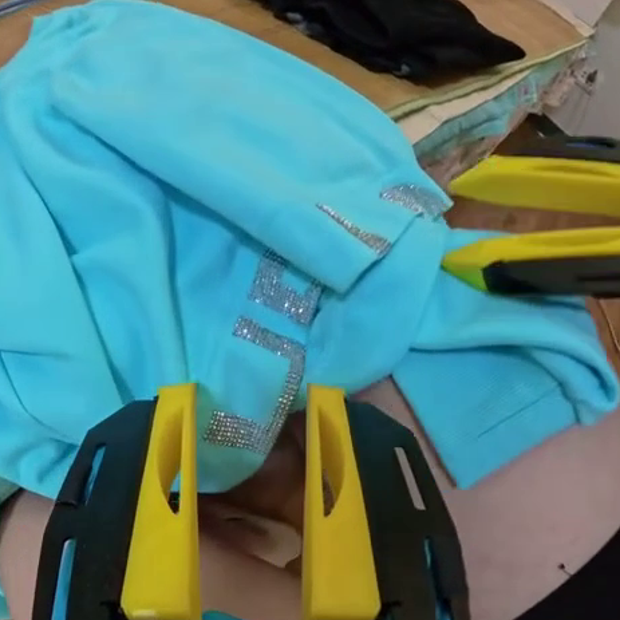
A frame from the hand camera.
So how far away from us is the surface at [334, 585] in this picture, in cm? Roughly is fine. 6 centimeters
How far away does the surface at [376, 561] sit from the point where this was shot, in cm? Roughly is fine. 6 centimeters
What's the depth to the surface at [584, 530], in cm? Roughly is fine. 16 centimeters
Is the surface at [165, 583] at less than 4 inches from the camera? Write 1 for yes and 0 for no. 1
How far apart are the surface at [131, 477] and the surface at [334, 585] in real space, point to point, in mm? 52 millimeters
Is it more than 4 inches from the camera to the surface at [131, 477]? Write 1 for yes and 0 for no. 0
